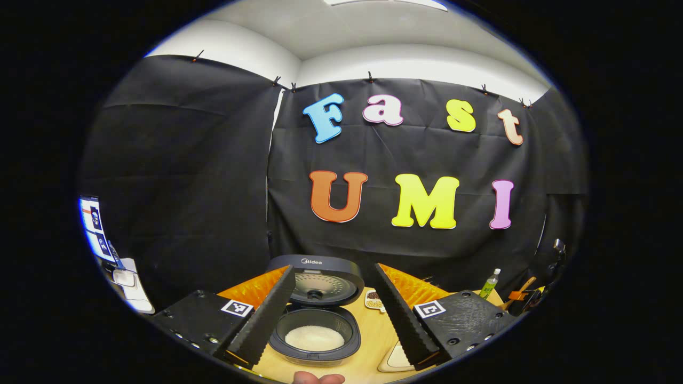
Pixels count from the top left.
<question>Okay, point [412, 76] versus point [468, 286]: which one's closer to the camera? Tell me briefly.</question>
<answer>Should be point [468, 286].</answer>
<question>Depth estimate for point [312, 88], please. (Unit: cm) Tell me briefly.</question>
<answer>Roughly 92.6 cm from the viewpoint.</answer>
<question>How far apart are point [412, 76] and point [365, 145] in real space, point to point (cm)? Tell me briefly.</question>
<answer>Close to 64.0 cm.</answer>
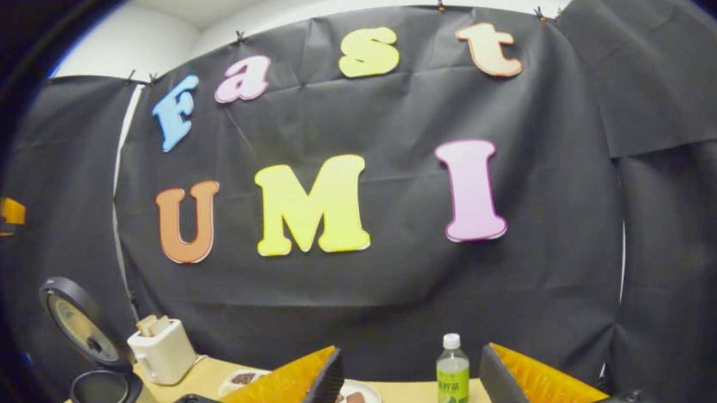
<question>Depth estimate for point [530, 386], please. (Unit: cm) Tell me briefly.</question>
<answer>Roughly 7.1 cm from the viewpoint.</answer>
<question>How far apart are point [530, 386] and point [557, 62] in real space, point to point (cm)? Tell me briefly.</question>
<answer>Close to 110.6 cm.</answer>
